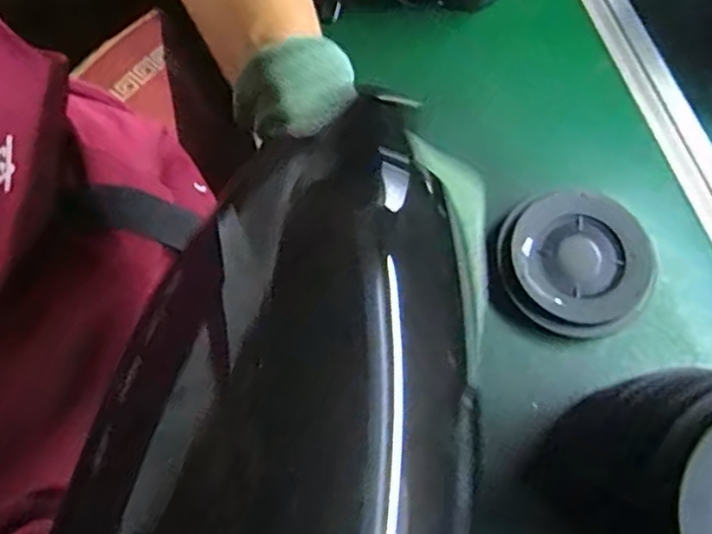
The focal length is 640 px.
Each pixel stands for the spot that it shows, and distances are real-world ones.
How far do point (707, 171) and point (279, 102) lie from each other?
439 mm

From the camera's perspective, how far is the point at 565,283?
49.7cm

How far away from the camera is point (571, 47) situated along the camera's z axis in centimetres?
60.0

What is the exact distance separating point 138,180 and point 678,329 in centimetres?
42.6

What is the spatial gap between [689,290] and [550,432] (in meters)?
0.169

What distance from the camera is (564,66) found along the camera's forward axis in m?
0.597

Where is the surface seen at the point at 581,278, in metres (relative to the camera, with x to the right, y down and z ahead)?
(0.176, 0.009, 0.498)

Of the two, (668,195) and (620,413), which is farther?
(668,195)

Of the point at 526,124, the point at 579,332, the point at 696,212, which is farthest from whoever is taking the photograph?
the point at 526,124

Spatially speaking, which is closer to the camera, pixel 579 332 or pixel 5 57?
pixel 5 57

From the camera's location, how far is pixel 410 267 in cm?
24.2

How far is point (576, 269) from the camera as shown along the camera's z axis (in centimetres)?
50.2

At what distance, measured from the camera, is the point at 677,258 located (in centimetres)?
53.5

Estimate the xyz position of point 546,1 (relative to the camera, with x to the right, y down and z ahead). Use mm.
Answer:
(182, -255, 613)

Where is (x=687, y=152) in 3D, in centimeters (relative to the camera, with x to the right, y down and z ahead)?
(28.7, -9.9, 55.4)

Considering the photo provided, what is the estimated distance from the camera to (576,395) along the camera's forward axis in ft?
1.613

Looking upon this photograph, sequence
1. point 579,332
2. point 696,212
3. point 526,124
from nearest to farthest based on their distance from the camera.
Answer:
point 579,332 → point 696,212 → point 526,124

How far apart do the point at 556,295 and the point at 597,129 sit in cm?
18.3

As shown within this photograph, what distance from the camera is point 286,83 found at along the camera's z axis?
0.255 m

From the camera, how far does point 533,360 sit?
493 mm

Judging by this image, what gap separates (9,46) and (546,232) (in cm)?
39.1

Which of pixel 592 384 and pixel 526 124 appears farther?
pixel 526 124

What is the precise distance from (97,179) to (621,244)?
1.281 ft
